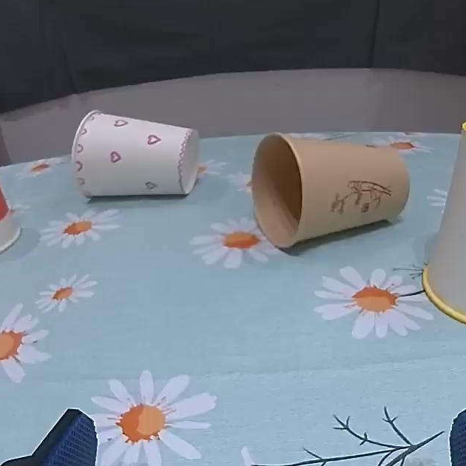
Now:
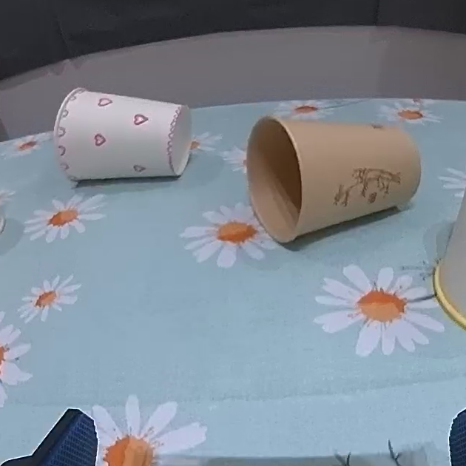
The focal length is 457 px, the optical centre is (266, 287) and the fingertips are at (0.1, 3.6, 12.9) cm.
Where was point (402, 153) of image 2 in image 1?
[393, 169]
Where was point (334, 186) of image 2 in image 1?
[331, 194]
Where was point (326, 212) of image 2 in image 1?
[324, 219]
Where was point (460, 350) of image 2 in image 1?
[448, 335]
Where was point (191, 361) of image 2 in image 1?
[201, 343]
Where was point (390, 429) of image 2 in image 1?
[386, 397]
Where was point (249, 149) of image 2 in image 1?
[254, 168]
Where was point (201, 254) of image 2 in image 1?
[209, 258]
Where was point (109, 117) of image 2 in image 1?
[124, 137]
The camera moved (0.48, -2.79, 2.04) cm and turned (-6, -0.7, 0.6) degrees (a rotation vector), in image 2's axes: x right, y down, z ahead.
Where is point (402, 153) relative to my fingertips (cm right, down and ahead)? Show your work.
Same point in image 1: (393, 169)
Lens distortion: significant, but it mostly cancels in the depth
Corrected for the turn = (393, 169) rotated by (6, 0.7, -0.6) degrees = (402, 114)
Disparity in y = 114 - 153 = -39 px
Pixels from centre = 114 - 287 = -173 px
Depth = (focal length × move down - pixels from centre × move ahead) / disparity = (457 × (-2.79) - (-173) × 2.04) / (-39) = (-1275.03 - (-352.92)) / (-39) = -922.11 / (-39) = 23.6 cm
Right of the camera ≈ 7.5 cm
Down from the camera ≈ -7.4 cm
Offset = (right, down, depth) - fingertips = (7.5, -7.4, 23.6) - (0.1, 3.6, 12.9) = (7.4, -11.0, 10.7) cm
Between the fingers? no
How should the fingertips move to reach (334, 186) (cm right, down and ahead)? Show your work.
Same point in image 1: (331, 194)
Lens distortion: small
Corrected for the turn = (331, 194) rotated by (6, 0.7, -0.6) degrees = (337, 142)
Disparity in y = 142 - 186 = -44 px
Pixels from centre = 142 - 287 = -145 px
Depth = (focal length × move down - pixels from centre × move ahead) / disparity = (457 × (-2.79) - (-145) × 2.04) / (-44) = (-1275.03 - (-295.8)) / (-44) = -979.23 / (-44) = 22.3 cm
Right of the camera ≈ 3.4 cm
Down from the camera ≈ -5.1 cm
Offset = (right, down, depth) - fingertips = (3.4, -5.1, 22.3) - (0.1, 3.6, 12.9) = (3.3, -8.7, 9.4) cm
Between the fingers? no
